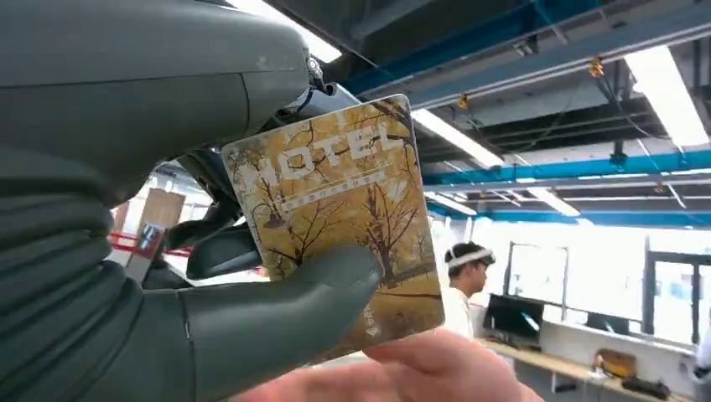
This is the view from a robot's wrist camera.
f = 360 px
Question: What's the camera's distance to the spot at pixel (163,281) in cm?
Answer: 92.0 centimetres.

